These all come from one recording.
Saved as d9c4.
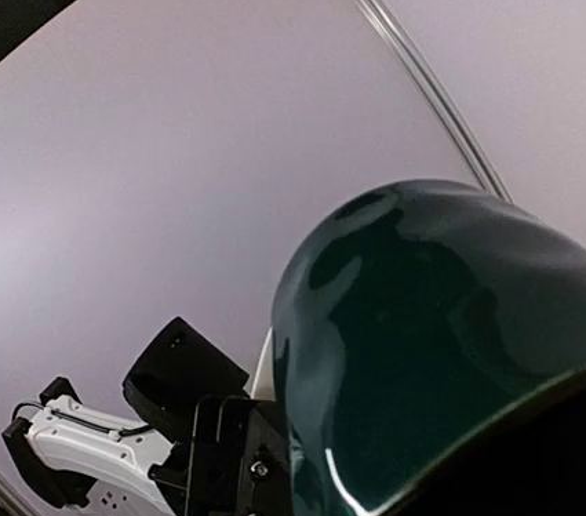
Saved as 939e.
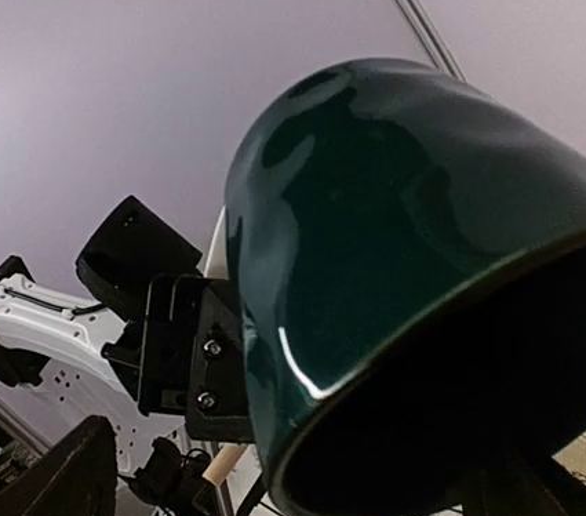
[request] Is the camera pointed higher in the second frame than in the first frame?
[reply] no
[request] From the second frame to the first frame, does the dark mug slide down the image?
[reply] yes
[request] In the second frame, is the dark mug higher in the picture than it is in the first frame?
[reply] yes
